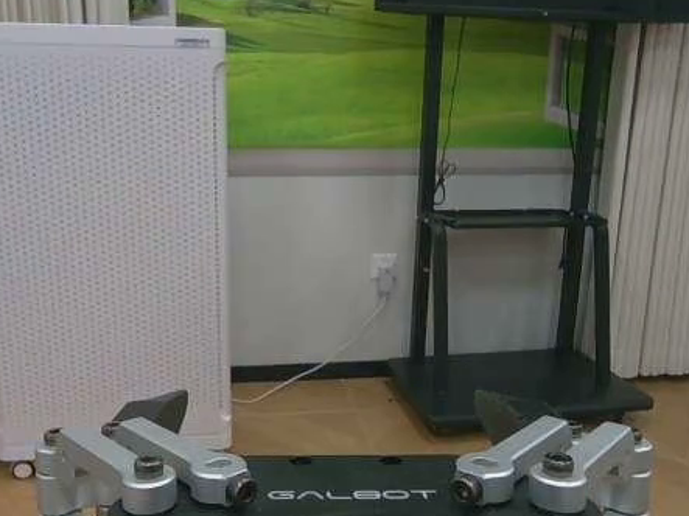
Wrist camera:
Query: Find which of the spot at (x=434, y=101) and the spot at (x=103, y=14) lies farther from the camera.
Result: The spot at (x=434, y=101) lies farther out.
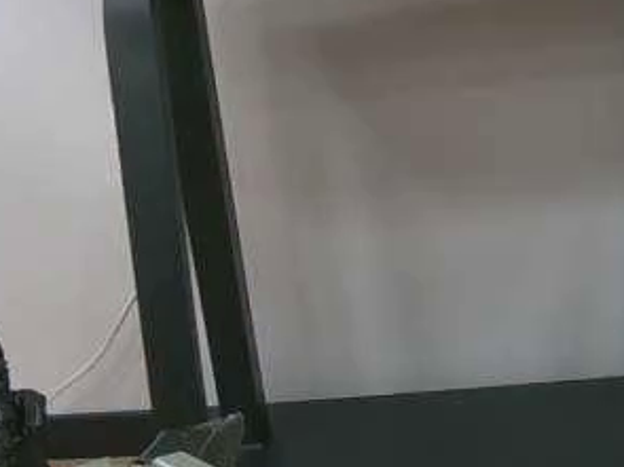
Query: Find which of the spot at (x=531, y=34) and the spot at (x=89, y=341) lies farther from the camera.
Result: The spot at (x=89, y=341) lies farther out.
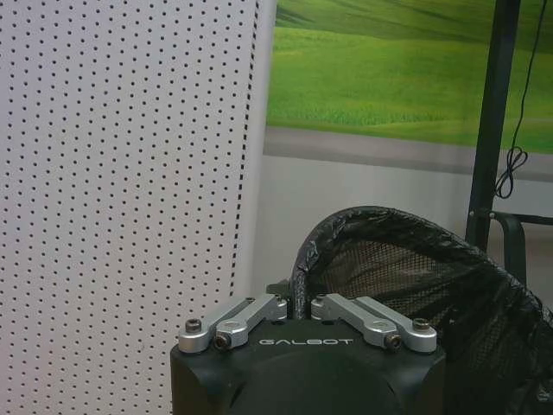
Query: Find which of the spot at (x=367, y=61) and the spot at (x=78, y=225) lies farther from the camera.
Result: The spot at (x=367, y=61) lies farther out.
